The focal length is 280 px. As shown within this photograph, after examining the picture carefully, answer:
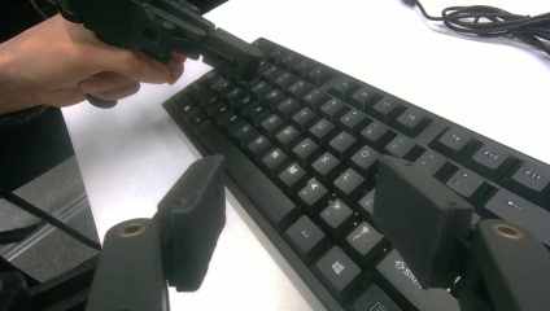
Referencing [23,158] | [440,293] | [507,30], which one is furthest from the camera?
[23,158]

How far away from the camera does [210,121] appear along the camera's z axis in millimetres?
235

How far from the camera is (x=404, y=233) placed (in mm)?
82

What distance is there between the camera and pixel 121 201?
22.8cm

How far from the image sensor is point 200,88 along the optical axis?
0.880 ft

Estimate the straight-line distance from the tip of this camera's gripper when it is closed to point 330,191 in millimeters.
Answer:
60

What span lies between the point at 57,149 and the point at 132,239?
53.76 inches

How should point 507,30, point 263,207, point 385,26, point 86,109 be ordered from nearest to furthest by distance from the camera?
point 263,207
point 507,30
point 385,26
point 86,109

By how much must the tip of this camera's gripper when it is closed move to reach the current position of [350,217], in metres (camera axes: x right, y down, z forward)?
(0.031, 0.026, 0.036)

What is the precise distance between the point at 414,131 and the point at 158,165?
200 millimetres

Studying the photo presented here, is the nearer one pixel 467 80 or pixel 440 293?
pixel 440 293

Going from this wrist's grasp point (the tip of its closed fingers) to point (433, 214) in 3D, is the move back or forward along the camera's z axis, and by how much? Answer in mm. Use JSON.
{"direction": "back", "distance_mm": 44}

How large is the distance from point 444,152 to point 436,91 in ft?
0.260

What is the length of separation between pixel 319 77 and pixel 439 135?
9.9 cm

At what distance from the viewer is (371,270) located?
13.2cm

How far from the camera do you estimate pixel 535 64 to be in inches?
8.21

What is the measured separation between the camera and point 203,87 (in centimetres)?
27.0

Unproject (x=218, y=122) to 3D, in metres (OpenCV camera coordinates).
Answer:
(-0.046, -0.027, 0.230)

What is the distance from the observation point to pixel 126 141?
277 millimetres

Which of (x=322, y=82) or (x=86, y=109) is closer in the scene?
(x=322, y=82)

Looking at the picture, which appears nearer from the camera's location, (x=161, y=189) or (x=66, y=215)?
(x=161, y=189)

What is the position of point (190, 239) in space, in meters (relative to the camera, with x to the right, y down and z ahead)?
(-0.020, 0.020, 0.068)

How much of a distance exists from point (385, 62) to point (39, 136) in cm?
127.9

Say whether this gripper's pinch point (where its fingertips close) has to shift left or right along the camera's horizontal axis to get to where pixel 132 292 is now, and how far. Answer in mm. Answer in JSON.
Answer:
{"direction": "left", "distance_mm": 33}

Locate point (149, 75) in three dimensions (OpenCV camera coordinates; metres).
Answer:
(-0.097, -0.062, 0.218)

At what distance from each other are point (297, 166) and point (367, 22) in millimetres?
217

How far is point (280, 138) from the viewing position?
197mm
